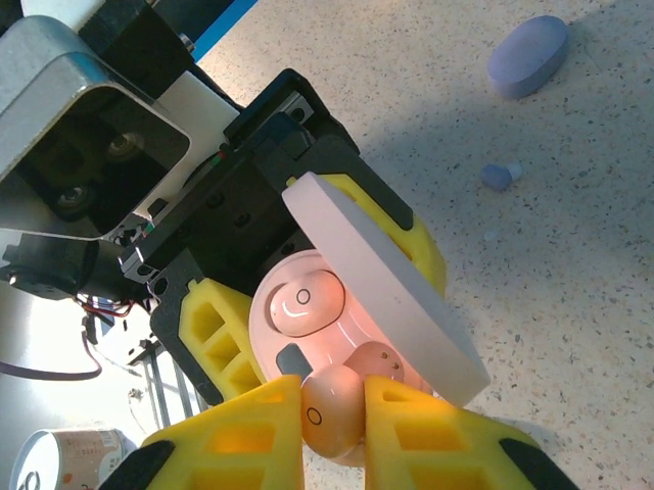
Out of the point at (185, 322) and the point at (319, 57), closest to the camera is the point at (185, 322).
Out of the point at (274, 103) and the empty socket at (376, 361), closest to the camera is the empty socket at (376, 361).
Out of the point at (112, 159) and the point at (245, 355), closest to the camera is the point at (112, 159).
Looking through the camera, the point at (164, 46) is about 96 mm away.
